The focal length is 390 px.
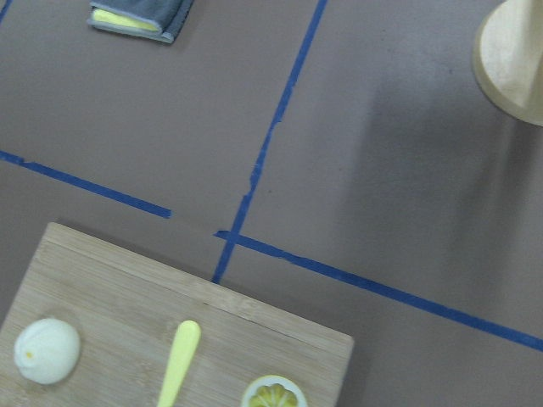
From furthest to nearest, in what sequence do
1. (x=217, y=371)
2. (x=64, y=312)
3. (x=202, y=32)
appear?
(x=202, y=32)
(x=64, y=312)
(x=217, y=371)

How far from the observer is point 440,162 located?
15.08 inches

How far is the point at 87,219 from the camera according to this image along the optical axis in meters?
0.426

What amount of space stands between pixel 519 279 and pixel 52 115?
0.523 meters

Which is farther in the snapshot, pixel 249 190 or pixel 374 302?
pixel 249 190

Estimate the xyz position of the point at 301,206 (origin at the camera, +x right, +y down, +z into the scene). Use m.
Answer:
(0.029, 0.004, 0.393)

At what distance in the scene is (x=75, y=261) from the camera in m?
0.401

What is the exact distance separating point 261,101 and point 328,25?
11.5 cm

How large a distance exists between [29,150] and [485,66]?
19.89 inches

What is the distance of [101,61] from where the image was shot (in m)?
0.470

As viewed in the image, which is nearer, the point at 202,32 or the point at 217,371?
the point at 217,371

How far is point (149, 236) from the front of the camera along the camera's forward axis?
1.348 feet

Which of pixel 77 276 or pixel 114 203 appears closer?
pixel 77 276

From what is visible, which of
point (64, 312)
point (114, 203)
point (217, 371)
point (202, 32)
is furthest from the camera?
point (202, 32)

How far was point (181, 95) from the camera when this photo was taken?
0.443m

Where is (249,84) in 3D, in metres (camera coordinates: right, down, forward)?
(-0.025, -0.130, 0.433)

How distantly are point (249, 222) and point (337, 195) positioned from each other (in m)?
0.093

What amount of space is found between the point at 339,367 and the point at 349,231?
4.84 inches

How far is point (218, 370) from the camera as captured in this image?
35.3 centimetres

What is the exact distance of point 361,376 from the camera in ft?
1.150

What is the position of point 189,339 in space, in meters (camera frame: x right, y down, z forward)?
(-0.076, 0.125, 0.358)

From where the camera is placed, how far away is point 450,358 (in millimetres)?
343
